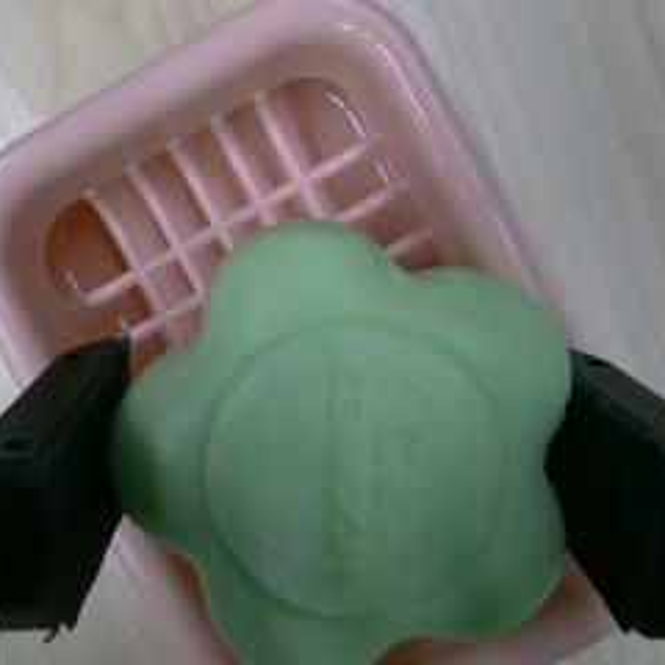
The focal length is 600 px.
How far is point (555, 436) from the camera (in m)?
0.085
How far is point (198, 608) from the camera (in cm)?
10.5
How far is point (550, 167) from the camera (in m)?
0.126
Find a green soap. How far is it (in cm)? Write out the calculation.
Position in the image: (333, 436)
Opposite edges: (114, 443), (547, 443)
Size in pixels = 547 - 114 = 433 px
True size: about 5.3 cm
Distance = focal length * true size / size in pixels = 600 * 5.3 / 433 = 7.3 cm
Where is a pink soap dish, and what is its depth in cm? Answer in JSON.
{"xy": [284, 123], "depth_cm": 11.7}
